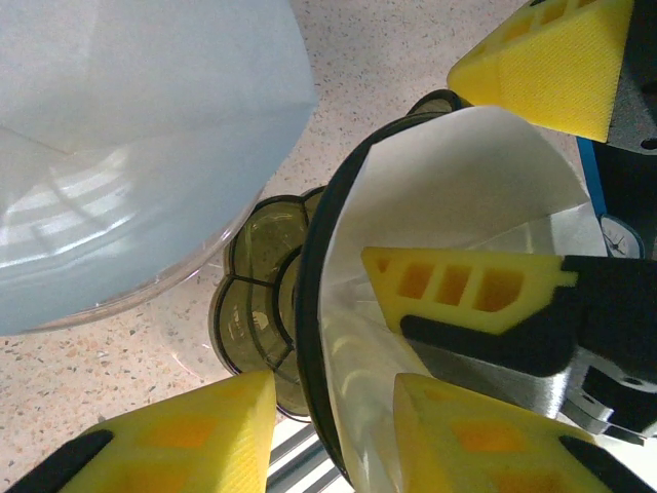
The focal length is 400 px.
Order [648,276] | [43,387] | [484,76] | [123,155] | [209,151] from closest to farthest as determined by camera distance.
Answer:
[648,276]
[209,151]
[123,155]
[484,76]
[43,387]

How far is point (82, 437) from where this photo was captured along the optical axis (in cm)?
6.2

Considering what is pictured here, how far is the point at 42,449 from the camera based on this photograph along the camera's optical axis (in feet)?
0.668

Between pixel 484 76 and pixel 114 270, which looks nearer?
pixel 114 270

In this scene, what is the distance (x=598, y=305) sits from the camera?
0.236 ft

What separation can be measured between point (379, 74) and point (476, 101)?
205 millimetres

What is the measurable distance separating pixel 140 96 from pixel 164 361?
0.172 m

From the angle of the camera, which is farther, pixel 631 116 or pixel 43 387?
pixel 43 387

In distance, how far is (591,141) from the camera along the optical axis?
0.570 m

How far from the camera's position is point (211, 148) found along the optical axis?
0.322 ft

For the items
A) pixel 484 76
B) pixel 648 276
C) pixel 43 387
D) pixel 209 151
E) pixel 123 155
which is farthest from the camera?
pixel 43 387

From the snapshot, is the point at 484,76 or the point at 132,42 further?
the point at 484,76

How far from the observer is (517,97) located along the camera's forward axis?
5.90 inches

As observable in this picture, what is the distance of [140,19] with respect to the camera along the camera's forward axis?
0.337 ft

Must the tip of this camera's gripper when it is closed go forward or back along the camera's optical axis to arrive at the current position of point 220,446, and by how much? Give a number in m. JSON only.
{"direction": "back", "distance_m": 0.033}

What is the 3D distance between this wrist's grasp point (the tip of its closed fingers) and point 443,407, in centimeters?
2.9

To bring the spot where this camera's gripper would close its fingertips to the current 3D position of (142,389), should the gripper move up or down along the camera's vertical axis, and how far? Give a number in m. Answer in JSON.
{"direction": "down", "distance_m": 0.049}

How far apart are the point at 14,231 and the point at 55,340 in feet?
0.489

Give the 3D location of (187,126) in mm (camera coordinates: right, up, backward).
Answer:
(-39, 33, -110)

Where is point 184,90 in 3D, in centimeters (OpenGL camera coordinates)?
(-3.9, 4.2, -10.7)

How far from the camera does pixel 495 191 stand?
11.6 cm

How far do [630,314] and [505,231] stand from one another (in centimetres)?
6.6

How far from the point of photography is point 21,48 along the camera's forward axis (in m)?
0.104

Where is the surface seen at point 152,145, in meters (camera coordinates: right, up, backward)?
(-0.052, 0.029, -0.117)

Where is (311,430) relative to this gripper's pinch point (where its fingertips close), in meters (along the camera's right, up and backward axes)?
(-0.014, -0.101, -0.198)

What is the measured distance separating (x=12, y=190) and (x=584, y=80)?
178mm
